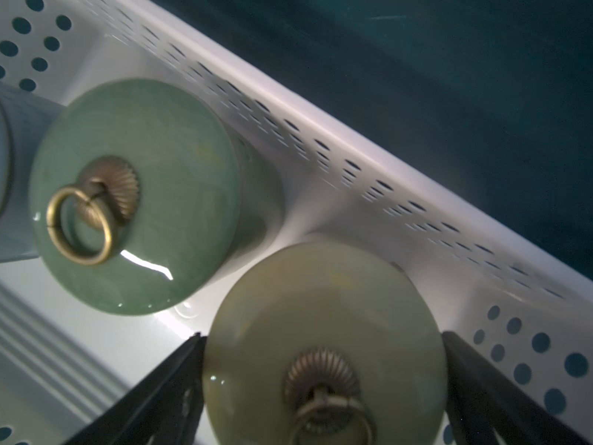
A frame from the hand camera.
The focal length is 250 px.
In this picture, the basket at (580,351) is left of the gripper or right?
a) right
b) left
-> a) right
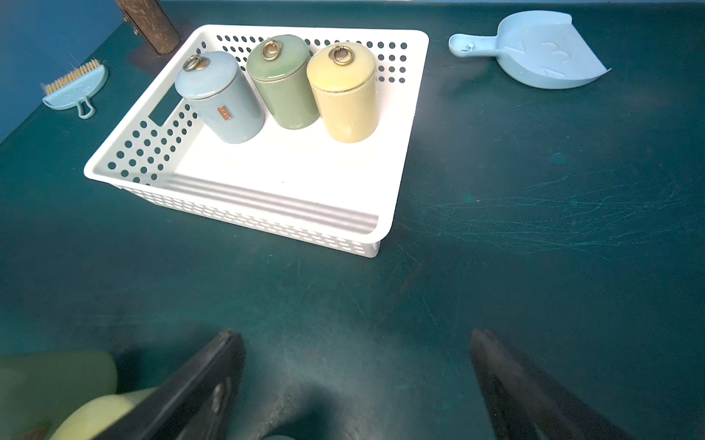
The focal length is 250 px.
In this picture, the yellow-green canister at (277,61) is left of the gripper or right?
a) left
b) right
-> a) left
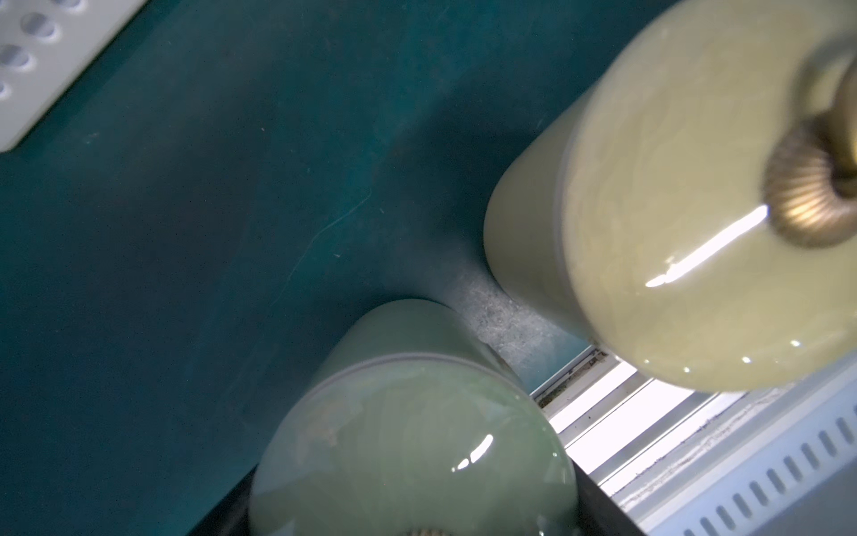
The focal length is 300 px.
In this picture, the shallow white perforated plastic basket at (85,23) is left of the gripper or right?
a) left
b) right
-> a) left
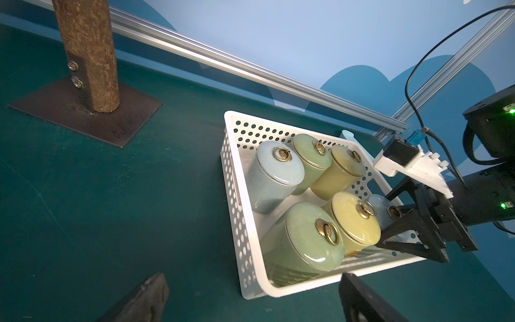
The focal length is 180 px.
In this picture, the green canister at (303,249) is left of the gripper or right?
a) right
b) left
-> a) right
